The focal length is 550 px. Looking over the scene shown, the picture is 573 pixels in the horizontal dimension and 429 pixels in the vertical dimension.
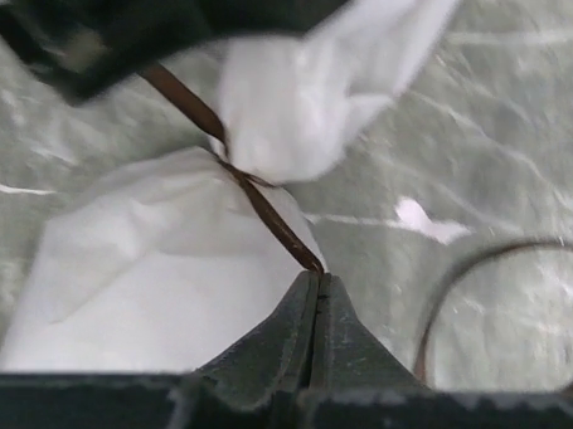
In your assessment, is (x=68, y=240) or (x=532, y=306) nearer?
(x=532, y=306)

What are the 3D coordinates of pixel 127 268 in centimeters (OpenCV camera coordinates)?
(-6.9, 2.4, 24.9)

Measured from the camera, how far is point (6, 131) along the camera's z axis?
0.26 m

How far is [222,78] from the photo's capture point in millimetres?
233

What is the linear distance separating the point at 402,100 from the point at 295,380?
17.1 centimetres

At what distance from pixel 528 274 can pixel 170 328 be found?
0.520ft

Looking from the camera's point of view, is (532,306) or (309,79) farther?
(532,306)

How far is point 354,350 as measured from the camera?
3.54 inches

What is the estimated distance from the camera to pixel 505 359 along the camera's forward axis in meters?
0.23

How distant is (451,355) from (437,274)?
36 millimetres

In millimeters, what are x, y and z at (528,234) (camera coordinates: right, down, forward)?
(103, 9, 220)

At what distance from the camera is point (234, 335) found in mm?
247

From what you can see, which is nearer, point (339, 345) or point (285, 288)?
point (339, 345)

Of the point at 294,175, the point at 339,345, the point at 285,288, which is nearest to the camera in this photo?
the point at 339,345

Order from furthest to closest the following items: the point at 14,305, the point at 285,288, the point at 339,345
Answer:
the point at 14,305 → the point at 285,288 → the point at 339,345

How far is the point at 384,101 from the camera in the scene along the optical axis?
0.22m

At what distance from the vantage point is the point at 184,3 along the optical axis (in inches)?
5.44

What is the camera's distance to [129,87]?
0.25 meters

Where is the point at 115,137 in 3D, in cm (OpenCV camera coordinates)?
(-7.5, -3.4, 25.0)

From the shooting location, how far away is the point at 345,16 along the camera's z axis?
195 mm

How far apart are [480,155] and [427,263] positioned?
51 mm

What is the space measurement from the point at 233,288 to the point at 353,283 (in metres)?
0.05

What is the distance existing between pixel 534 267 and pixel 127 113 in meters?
0.19
